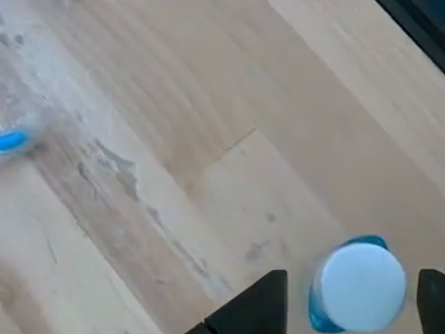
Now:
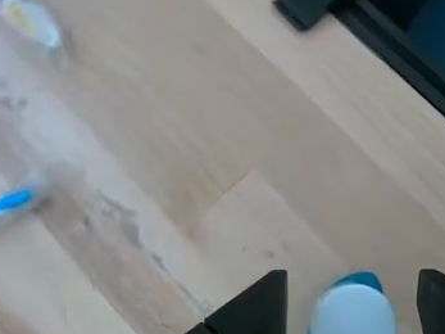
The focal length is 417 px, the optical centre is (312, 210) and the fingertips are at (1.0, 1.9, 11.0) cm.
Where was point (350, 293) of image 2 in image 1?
[356, 251]
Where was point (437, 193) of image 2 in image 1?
out of view
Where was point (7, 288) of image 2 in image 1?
out of view
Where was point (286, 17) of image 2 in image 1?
out of view
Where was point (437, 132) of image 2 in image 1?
out of view
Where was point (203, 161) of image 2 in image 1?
[206, 115]
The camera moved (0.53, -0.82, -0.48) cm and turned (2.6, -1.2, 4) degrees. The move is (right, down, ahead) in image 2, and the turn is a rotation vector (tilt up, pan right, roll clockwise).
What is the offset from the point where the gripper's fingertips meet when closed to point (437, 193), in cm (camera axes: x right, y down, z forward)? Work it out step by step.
Same point in image 1: out of view, so can't triangulate
Depth ≈ 20.7 cm
Right of the camera = (x - centre x) · depth / focal length = (437 - 312) · 20.7 / 417 = 6.2 cm
Down from the camera = (y - centre y) · depth / focal length = (193 - 210) · 20.7 / 417 = -0.8 cm
From the fingertips = (right, down, depth) - fingertips = (6.2, -0.8, 20.7) - (1.0, 1.9, 11.0) = (5.2, -2.7, 9.7) cm
Is that point where the fingertips would close? no
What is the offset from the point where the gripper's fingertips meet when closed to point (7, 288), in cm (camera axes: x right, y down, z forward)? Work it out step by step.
Same point in image 1: out of view, so can't triangulate
Depth ≈ 19.4 cm
Right of the camera ≈ -14.4 cm
Down from the camera ≈ 3.6 cm
From the fingertips = (right, down, depth) - fingertips = (-14.4, 3.6, 19.4) - (1.0, 1.9, 11.0) = (-15.4, 1.7, 8.4) cm
Is that point where the fingertips would close? no
